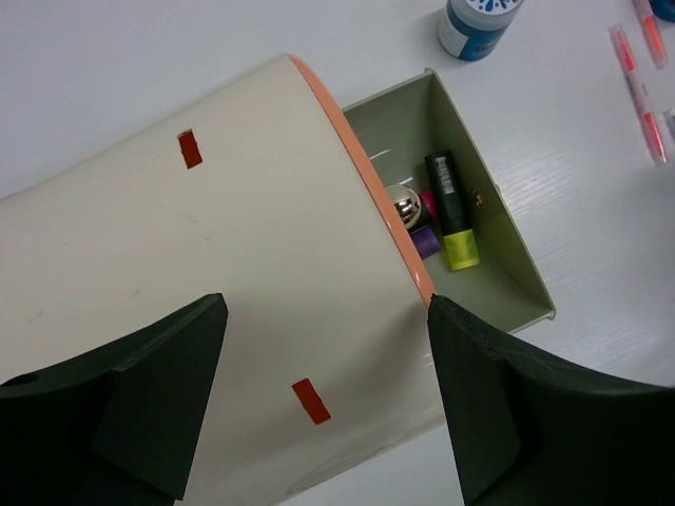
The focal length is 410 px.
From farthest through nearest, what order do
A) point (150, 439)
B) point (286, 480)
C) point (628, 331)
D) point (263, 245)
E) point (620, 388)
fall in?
point (628, 331), point (286, 480), point (263, 245), point (150, 439), point (620, 388)

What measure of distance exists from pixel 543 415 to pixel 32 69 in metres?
0.547

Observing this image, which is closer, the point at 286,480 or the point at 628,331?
the point at 286,480

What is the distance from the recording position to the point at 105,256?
6.27 inches

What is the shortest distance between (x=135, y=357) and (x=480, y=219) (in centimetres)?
32.3

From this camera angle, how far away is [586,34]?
1.411 ft

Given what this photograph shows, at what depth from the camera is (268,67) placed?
0.186m

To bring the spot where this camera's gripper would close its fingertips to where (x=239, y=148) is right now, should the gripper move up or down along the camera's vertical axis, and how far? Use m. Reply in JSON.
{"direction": "up", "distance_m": 0.061}

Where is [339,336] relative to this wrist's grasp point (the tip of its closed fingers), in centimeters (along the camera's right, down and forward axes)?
(0.6, 1.3, 0.7)

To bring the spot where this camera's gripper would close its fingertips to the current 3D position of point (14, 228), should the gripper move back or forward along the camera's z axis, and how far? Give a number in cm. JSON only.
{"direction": "forward", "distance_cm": 2.1}

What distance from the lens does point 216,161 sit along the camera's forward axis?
0.165 metres

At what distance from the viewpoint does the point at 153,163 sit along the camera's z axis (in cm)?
17.0

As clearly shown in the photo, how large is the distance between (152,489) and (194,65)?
42.7 centimetres

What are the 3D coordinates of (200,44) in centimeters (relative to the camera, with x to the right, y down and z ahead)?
(-14.6, -21.7, 42.7)

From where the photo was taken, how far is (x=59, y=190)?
17.6 centimetres

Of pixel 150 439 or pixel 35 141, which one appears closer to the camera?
pixel 150 439

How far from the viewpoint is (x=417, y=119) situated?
1.186ft

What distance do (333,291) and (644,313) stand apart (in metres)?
0.393

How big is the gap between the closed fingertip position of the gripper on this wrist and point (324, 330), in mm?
12

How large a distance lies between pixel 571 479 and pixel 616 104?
1.562 ft

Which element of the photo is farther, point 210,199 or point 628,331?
point 628,331

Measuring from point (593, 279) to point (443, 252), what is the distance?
0.517ft

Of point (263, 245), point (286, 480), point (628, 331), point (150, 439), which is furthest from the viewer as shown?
point (628, 331)

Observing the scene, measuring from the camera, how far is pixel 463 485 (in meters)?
0.111

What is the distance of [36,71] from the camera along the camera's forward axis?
42.3 centimetres

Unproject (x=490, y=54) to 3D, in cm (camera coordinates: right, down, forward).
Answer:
(15.6, -20.8, 42.8)

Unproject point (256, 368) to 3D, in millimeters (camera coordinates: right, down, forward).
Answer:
(-32, 43, 156)
